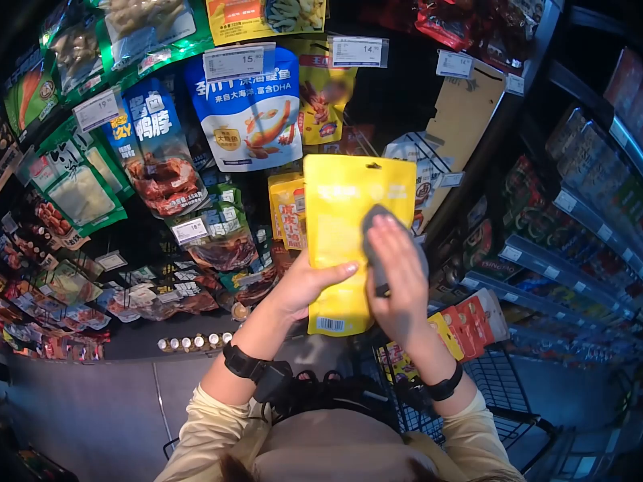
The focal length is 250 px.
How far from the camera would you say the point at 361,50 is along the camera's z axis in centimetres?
23.2

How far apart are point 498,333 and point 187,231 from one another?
2.811ft

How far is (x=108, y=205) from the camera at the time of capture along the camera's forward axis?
36.2 centimetres

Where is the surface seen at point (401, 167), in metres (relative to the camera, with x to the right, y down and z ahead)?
(0.107, -0.099, 0.308)

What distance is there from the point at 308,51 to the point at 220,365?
53.5 cm

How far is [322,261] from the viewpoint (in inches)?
12.04

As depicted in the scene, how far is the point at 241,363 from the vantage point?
283 mm

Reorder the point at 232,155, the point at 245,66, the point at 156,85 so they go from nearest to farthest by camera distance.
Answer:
the point at 245,66
the point at 156,85
the point at 232,155

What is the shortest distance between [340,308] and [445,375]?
18.3cm

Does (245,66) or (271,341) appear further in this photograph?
(271,341)

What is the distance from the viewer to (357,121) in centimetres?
63.3

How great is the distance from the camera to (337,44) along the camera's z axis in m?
0.219

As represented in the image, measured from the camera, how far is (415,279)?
265 millimetres

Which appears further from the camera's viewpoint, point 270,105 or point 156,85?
point 270,105

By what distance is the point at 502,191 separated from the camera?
24.73 inches

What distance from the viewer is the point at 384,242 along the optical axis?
271 mm

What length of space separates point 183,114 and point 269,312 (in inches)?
16.07

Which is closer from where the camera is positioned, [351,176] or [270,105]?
[351,176]

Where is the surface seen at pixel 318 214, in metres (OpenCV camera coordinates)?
(-0.004, -0.030, 0.277)

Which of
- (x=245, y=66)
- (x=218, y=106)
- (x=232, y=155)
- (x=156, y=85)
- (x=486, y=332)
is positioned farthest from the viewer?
(x=486, y=332)

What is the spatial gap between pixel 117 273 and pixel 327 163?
3.356 feet

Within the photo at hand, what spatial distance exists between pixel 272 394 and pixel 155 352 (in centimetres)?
146.5

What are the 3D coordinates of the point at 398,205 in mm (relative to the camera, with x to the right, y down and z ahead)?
(102, -47, 313)
